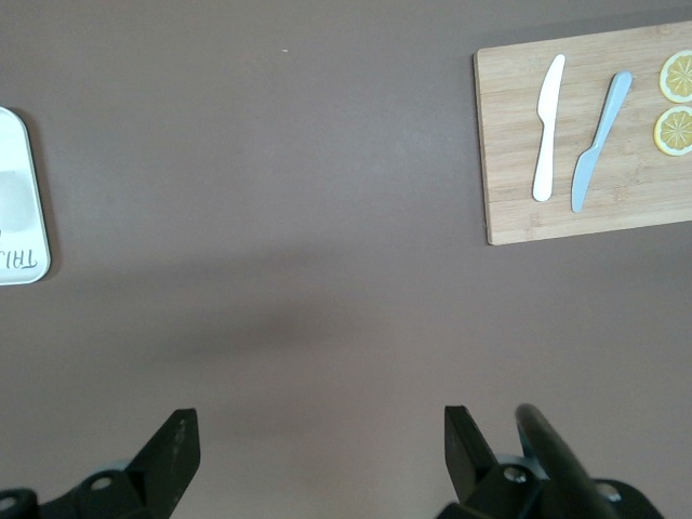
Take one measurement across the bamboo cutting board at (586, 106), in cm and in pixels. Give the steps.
Real size ≈ 23.7 cm
Opposite edges: (578, 37), (602, 230)
Size in pixels = √((602 − 578)² + (230 − 37)²) = 194 px
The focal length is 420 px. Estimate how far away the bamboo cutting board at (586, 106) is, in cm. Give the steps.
Distance = focal length × real size / size in pixels = 420 × 23.7 / 194 = 51.3 cm
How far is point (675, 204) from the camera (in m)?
0.530
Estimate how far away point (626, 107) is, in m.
0.509
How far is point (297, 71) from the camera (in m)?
0.509
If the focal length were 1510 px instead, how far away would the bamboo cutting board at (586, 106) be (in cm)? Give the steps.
Distance = focal length × real size / size in pixels = 1510 × 23.7 / 194 = 184.5 cm
